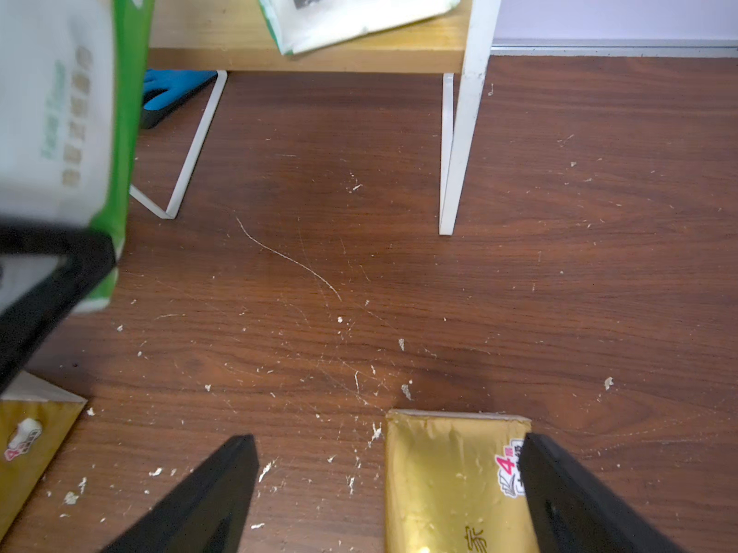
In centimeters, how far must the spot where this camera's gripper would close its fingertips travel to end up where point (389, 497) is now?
9.6

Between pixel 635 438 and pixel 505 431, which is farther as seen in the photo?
pixel 635 438

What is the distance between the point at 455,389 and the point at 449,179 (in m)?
0.157

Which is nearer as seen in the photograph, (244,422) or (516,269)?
(244,422)

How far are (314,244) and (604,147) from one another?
1.070ft

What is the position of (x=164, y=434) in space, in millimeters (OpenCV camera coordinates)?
(-168, 121, 257)

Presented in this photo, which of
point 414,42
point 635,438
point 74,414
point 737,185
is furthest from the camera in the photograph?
point 737,185

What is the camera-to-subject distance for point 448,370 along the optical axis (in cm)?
25.9

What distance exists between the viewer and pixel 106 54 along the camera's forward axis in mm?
110

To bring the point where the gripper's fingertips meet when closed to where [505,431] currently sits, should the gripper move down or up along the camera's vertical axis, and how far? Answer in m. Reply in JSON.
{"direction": "down", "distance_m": 0.030}

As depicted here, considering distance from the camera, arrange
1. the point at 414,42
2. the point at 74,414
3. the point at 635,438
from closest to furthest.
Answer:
the point at 414,42, the point at 635,438, the point at 74,414

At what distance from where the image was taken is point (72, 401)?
0.257 meters

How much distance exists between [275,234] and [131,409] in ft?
0.624

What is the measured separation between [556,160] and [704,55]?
0.254m

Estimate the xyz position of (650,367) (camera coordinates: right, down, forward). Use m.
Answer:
(0.228, 0.069, 0.248)

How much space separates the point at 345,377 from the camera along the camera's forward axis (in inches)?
10.37

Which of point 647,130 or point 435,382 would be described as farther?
point 647,130

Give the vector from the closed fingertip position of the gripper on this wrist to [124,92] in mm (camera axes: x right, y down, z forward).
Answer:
(-101, -118, 27)

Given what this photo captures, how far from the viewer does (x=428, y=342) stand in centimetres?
27.0

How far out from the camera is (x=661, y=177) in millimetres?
315

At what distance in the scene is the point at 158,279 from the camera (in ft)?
1.033

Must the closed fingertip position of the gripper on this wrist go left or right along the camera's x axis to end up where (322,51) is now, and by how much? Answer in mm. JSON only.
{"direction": "left", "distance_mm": 30}

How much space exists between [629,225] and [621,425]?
17.6 cm

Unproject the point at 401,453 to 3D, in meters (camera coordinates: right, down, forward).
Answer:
(0.019, 0.092, 0.172)

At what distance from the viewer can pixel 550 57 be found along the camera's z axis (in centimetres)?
39.2

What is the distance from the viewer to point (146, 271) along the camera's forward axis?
0.319m

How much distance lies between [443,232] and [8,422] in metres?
0.362
